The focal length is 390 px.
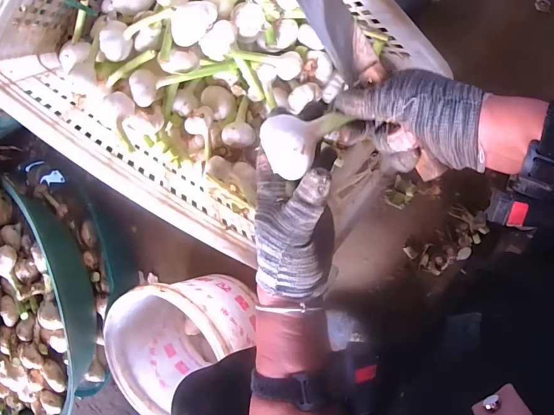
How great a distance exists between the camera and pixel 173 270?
0.885 metres

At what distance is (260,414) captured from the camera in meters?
0.317

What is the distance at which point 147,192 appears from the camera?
41.1 centimetres

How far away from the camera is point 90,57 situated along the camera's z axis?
17.98 inches

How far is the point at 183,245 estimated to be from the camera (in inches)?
36.07

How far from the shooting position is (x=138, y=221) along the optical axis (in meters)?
0.921

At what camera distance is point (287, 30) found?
0.508m

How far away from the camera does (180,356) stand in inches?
31.77

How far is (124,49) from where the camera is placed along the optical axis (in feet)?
1.514
